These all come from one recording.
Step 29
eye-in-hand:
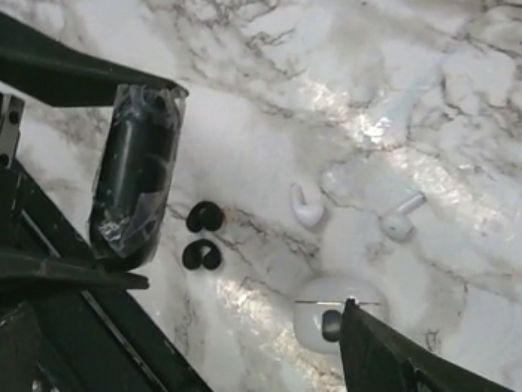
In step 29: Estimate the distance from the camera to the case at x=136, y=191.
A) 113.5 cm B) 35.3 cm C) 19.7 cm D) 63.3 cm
C
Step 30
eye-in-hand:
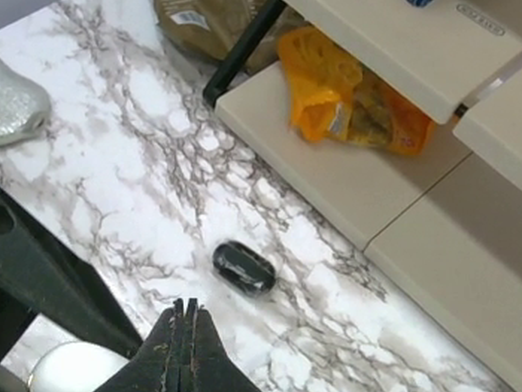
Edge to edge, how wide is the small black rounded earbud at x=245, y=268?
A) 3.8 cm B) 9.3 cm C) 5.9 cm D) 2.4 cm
A
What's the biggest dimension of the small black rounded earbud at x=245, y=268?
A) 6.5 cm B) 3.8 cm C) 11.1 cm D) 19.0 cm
A
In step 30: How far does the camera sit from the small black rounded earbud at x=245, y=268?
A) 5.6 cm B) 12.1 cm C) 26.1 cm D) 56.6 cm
D
